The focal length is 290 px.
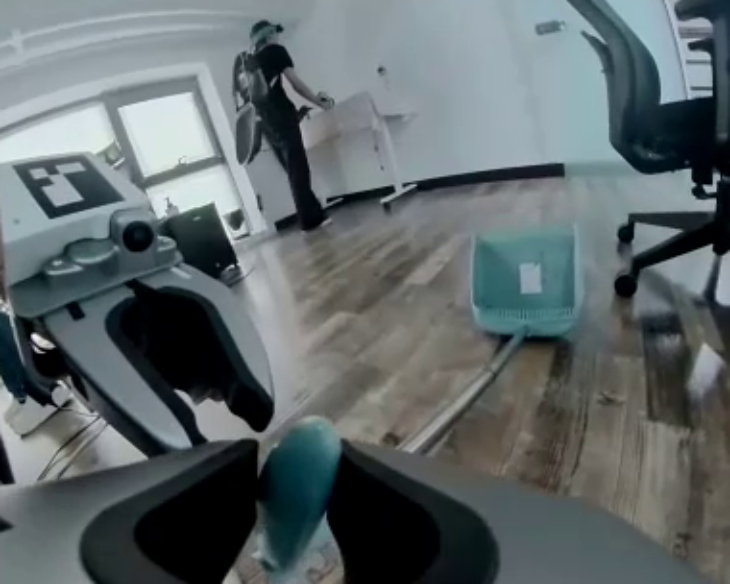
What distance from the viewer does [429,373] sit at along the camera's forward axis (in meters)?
0.623

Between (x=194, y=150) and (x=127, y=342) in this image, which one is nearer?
(x=127, y=342)

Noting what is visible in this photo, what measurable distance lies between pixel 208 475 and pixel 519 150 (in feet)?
8.543

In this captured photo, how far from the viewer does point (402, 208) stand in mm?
2168

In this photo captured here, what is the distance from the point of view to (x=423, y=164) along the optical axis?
2542 mm

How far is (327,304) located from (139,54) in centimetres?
273.2

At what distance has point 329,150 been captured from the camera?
2.997 meters

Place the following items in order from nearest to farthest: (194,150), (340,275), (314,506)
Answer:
1. (314,506)
2. (340,275)
3. (194,150)

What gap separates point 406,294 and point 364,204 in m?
1.998

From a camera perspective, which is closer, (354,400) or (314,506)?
(314,506)

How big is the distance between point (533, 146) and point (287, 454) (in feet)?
8.424

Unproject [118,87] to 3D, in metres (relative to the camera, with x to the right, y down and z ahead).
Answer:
(-1.997, -1.829, 1.623)

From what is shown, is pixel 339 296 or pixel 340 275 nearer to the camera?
pixel 339 296

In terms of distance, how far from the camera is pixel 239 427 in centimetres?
58.9

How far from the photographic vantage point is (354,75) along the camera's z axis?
2387 millimetres

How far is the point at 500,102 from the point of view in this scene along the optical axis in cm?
194.5

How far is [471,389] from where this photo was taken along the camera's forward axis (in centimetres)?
55.5

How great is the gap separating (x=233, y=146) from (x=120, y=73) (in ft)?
3.978

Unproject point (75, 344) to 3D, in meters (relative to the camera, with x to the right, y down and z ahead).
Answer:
(-0.124, 0.023, 0.087)

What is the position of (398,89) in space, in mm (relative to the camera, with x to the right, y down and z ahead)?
(352, -1734, 2272)

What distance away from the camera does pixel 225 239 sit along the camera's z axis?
1.878 metres

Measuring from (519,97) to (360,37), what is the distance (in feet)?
4.727

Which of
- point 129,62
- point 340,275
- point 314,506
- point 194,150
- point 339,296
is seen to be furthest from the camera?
point 194,150
